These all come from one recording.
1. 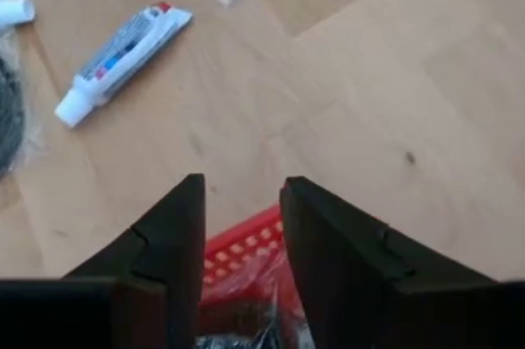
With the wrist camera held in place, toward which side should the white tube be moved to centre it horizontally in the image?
right
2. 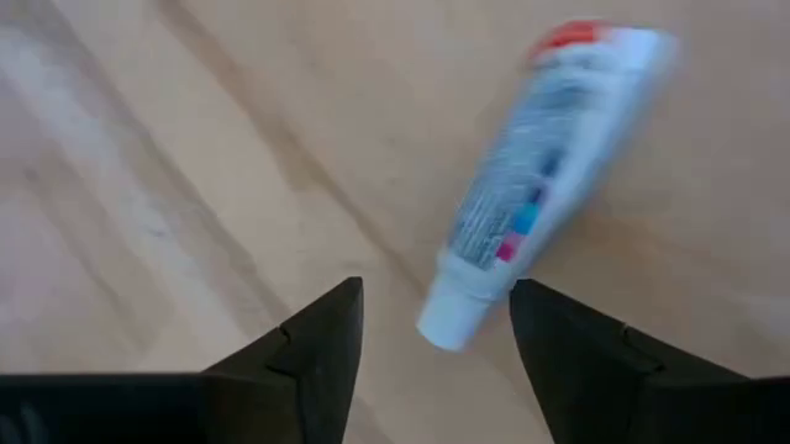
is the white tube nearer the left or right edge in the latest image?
right
